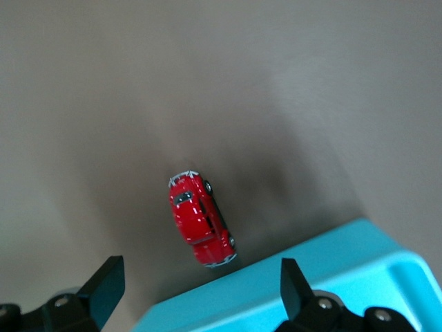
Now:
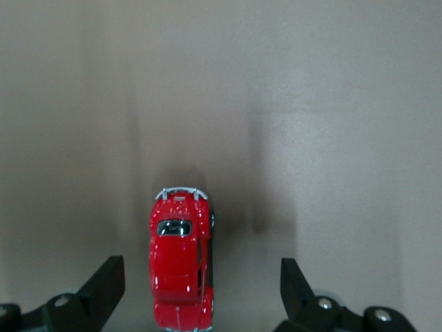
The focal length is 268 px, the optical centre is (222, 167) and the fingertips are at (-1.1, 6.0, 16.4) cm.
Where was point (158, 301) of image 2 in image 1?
[194, 248]
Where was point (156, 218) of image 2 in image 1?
[172, 198]
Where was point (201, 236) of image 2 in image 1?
[202, 198]
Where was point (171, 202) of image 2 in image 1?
[177, 185]
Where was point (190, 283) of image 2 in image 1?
[205, 228]
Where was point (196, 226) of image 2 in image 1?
[196, 194]
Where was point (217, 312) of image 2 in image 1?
[238, 243]
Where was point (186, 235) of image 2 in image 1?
[192, 201]
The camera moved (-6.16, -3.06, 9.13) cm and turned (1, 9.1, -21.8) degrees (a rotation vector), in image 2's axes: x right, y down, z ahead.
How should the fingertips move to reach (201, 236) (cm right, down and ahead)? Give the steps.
Same point in image 1: (202, 198)
Lens distortion: small
Without the rotation = (202, 198) rotated by (-1, -9.1, 21.8) degrees = (148, 185)
Shift in x = 148 - 201 = -53 px
Pixels from centre = 148 - 222 = -74 px
Depth = (focal length * move right - pixels from centre * move ahead) / shift = (268 * (-6.16) - (-74) * 9.13) / (-53) = (-1650.88 - (-675.62)) / (-53) = -975.26 / (-53) = 18.4 cm
Right of the camera = (x - centre x) * depth / focal length = (201 - 222) * 18.4 / 268 = -1.4 cm
Down from the camera = (y - centre y) * depth / focal length = (236 - 167) * 18.4 / 268 = 4.7 cm
Offset = (right, down, depth) - fingertips = (-1.4, 4.7, 18.4) - (-1.1, 6.0, 16.4) = (-0.3, -1.3, 2.0) cm
Is that point where the fingertips would close? no
